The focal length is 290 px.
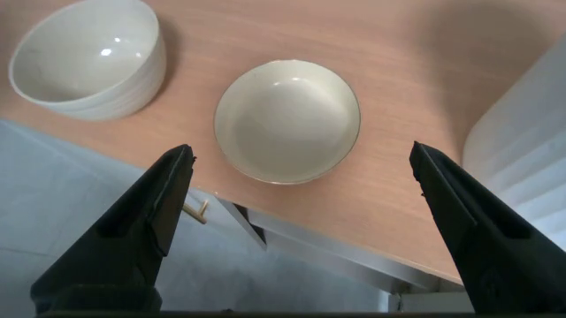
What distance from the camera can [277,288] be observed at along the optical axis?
3.137 ft

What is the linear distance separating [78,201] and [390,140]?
0.751 m

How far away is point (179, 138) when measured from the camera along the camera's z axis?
336 millimetres

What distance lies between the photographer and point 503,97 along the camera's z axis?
0.234 meters

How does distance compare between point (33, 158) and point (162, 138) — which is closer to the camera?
point (162, 138)

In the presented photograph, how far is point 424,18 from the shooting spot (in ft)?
1.178

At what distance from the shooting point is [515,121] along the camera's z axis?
20.6 cm

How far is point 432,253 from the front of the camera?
0.803 ft

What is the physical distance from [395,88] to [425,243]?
166 millimetres

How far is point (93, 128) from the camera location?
36.3 cm

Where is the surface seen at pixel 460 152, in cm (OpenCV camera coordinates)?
(17.4, -0.6, 27.9)

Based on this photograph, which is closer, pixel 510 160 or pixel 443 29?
pixel 510 160

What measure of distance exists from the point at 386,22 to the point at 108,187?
76.7 centimetres

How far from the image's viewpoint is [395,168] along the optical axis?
279mm

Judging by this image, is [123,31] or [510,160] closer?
[510,160]

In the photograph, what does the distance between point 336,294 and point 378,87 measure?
785mm

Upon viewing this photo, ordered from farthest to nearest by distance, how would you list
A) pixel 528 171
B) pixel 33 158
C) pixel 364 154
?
1. pixel 33 158
2. pixel 364 154
3. pixel 528 171

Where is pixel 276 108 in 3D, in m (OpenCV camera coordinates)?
(-0.005, -0.056, 0.324)

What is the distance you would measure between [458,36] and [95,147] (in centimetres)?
45.5

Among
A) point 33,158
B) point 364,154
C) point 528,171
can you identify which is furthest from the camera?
point 33,158

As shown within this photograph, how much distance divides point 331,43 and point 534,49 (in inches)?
8.81

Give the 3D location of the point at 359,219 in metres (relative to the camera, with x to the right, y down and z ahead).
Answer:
(0.072, 0.056, 0.266)

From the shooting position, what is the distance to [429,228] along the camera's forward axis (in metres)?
0.253
